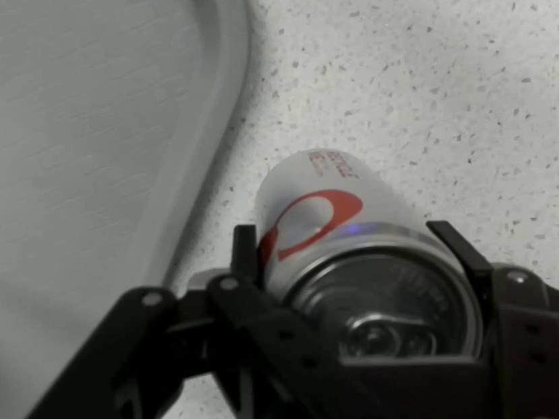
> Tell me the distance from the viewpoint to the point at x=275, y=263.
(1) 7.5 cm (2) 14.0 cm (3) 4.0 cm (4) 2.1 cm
(2)
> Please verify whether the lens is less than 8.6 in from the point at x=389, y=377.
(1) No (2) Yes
(2)
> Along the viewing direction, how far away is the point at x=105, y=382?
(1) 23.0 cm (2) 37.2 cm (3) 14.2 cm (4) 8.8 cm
(4)
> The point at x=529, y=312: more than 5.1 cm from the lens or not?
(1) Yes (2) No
(1)
